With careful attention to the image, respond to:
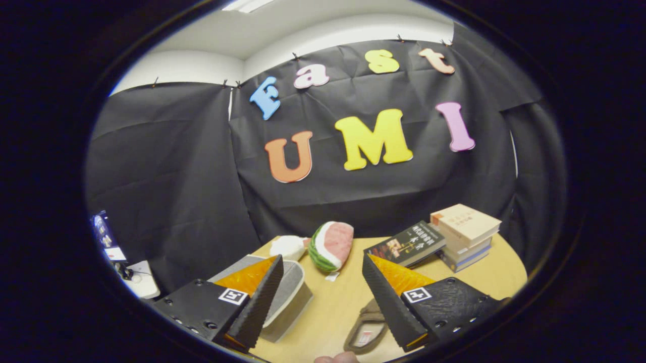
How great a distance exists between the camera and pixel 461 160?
2.043ft

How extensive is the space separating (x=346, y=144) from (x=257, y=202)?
730mm

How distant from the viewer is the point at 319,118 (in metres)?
0.854

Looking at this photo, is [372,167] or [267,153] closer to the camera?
[372,167]

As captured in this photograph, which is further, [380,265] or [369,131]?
[369,131]

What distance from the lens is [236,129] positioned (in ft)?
3.445

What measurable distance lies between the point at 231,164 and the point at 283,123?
1.741ft

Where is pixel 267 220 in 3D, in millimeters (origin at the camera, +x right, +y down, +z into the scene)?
(-408, 287, 1031)

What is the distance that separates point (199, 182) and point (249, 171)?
376 mm

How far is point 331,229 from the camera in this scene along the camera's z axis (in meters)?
0.598

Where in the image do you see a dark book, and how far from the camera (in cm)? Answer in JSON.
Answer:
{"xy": [406, 244], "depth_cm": 45.7}

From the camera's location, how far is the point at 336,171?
0.850 meters

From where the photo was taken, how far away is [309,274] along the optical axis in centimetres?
50.6

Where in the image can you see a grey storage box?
[292, 297]

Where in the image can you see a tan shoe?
(366, 330)

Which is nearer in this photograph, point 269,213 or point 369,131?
point 369,131

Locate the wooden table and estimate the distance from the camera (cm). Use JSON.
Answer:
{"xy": [333, 302], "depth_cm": 33.3}

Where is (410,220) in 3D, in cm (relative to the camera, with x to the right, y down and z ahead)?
(42.5, 21.8, 74.5)

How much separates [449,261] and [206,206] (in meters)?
1.298

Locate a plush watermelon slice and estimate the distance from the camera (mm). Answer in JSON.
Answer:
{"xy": [332, 245], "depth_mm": 513}

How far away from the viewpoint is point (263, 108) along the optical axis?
0.970 meters

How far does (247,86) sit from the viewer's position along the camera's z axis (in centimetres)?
100.6
